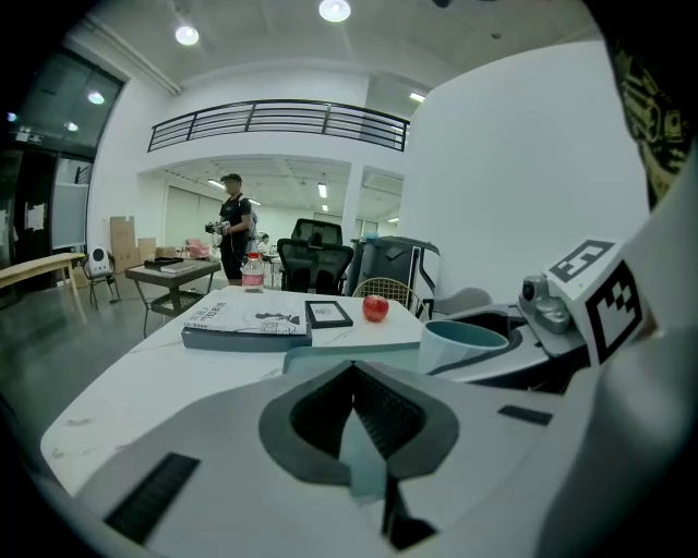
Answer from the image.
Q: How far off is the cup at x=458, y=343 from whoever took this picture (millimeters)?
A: 104 mm
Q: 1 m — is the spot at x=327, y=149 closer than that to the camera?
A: No
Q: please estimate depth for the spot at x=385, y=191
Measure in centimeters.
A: 365.6 cm
